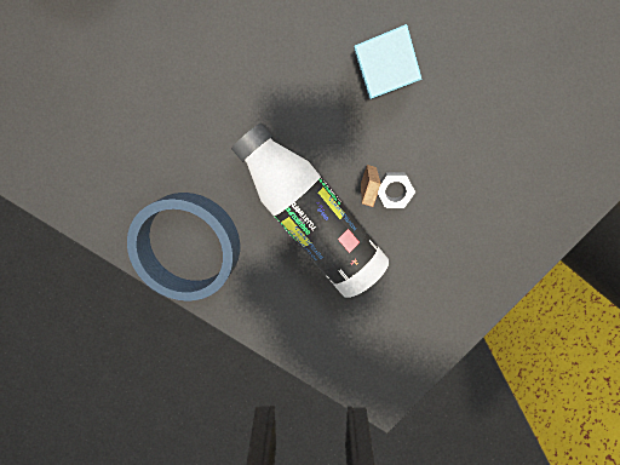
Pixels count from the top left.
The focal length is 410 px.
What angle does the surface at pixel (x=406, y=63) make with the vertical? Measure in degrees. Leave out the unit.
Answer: 90
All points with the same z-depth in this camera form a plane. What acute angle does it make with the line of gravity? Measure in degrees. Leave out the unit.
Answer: 70
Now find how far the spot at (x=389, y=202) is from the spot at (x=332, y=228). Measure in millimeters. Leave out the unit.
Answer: 55
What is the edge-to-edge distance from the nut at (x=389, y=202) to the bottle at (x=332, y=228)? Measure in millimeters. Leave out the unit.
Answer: 24
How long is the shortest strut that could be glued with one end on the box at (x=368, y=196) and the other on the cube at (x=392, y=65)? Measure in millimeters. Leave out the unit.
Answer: 51
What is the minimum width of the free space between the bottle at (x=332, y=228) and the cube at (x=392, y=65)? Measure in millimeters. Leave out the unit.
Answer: 64
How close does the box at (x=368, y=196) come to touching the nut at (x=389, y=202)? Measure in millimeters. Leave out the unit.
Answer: 5
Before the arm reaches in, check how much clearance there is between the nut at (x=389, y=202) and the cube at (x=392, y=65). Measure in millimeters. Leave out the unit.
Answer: 59
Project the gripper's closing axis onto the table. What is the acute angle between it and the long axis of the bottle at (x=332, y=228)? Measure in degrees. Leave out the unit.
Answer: 50
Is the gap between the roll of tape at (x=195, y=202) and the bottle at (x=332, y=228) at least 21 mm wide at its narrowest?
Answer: Yes
